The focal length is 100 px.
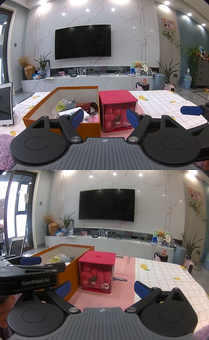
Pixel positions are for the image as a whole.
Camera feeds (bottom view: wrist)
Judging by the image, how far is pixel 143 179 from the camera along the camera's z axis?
4.482ft

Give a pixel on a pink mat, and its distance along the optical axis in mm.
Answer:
(121,274), 441 mm

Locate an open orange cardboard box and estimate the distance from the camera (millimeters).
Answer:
[77, 267], 316 millimeters

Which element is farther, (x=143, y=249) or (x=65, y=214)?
(x=65, y=214)

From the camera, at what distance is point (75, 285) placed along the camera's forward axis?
1.038 feet

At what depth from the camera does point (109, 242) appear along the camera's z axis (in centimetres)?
180.9

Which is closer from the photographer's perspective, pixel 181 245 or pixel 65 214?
pixel 181 245

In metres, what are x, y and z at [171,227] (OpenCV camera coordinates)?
(1.410, -0.635, 1.557)

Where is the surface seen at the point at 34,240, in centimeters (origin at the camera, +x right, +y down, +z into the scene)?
(-180.1, -48.9, 208.0)

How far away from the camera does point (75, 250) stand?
1.662 feet

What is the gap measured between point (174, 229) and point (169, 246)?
40.3 cm

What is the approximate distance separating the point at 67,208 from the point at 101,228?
3.284 ft

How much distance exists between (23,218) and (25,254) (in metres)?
0.979

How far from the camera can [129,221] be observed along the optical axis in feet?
5.610

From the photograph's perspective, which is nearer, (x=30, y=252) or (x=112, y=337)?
(x=112, y=337)

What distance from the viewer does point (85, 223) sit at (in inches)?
81.74

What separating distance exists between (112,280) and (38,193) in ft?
9.296

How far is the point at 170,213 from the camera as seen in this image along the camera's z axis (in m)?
1.470

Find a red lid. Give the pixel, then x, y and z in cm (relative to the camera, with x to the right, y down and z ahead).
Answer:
(97, 257), at (-1.7, -0.4, 32.2)

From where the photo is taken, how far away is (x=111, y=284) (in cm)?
31.6
